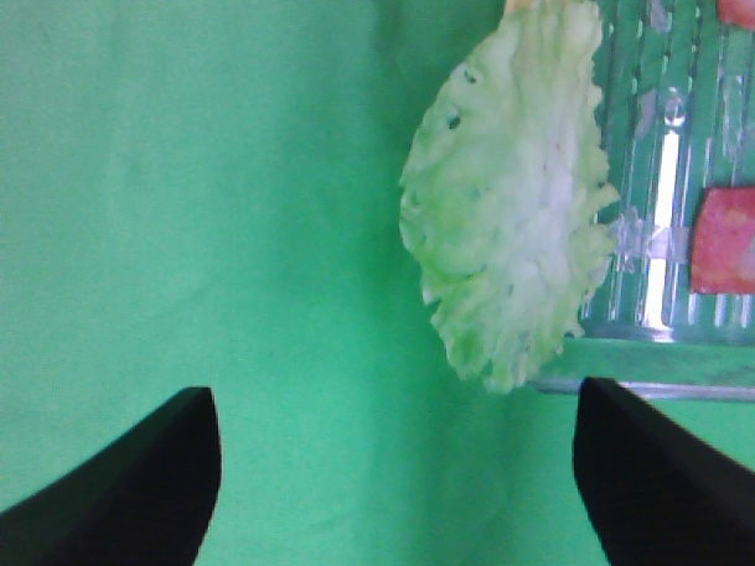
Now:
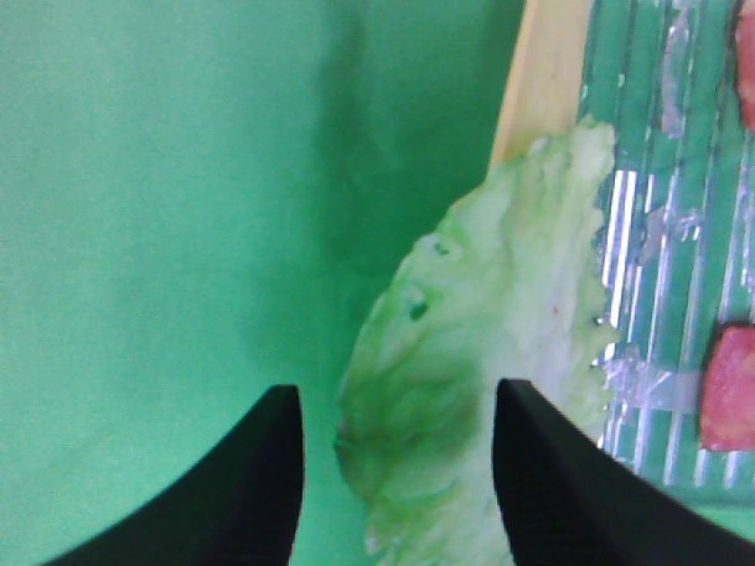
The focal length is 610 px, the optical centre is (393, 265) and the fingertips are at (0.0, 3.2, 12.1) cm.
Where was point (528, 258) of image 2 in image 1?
[533, 96]
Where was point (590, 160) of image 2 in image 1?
[581, 27]
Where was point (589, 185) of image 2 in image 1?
[581, 48]
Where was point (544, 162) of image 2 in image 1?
[542, 19]
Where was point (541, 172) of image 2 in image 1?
[539, 26]
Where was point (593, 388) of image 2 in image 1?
[597, 235]
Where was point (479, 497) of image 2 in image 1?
[503, 281]
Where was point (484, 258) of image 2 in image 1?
[500, 88]
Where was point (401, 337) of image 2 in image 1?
[442, 140]
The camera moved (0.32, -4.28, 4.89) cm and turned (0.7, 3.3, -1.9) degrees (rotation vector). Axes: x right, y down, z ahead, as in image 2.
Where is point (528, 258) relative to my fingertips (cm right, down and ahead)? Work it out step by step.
Same point in image 1: (533, 96)
Lens distortion: small
Without the rotation = (533, 96) rotated by (-0.7, -3.3, 1.9) degrees = (501, 110)
Disparity in y = 110 - 258 = -148 px
Pixels from centre = 110 - 265 = -155 px
Depth = (focal length * move down - pixels from centre * move ahead) / disparity = (610 * (-4.28) - (-155) * 4.89) / (-148) = (-2610.8 - (-757.95)) / (-148) = -1852.85 / (-148) = 12.5 cm
Right of the camera = (x - centre x) * depth / focal length = (528 - 393) * 12.5 / 610 = 2.8 cm
Down from the camera = (y - centre y) * depth / focal length = (258 - 265) * 12.5 / 610 = -0.1 cm
Offset = (right, down, depth) - fingertips = (2.8, -0.1, 12.5) - (0.0, 3.2, 12.1) = (2.8, -3.3, 0.4) cm
Would the fingertips close on that exact spot? no
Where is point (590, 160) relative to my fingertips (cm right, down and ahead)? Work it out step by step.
Same point in image 1: (581, 27)
Lens distortion: small
Without the rotation = (581, 27) rotated by (-0.7, -3.3, 1.9) degrees = (550, 45)
Disparity in y = 45 - 160 = -115 px
Pixels from centre = 45 - 265 = -220 px
Depth = (focal length * move down - pixels from centre * move ahead) / disparity = (610 * (-4.28) - (-220) * 4.89) / (-115) = (-2610.8 - (-1075.8)) / (-115) = -1535 / (-115) = 13.3 cm
Right of the camera = (x - centre x) * depth / focal length = (590 - 393) * 13.3 / 610 = 4.3 cm
Down from the camera = (y - centre y) * depth / focal length = (160 - 265) * 13.3 / 610 = -2.3 cm
Offset = (right, down, depth) - fingertips = (4.3, -2.3, 13.3) - (0.0, 3.2, 12.1) = (4.3, -5.5, 1.2) cm
Would the fingertips close on that exact spot? no
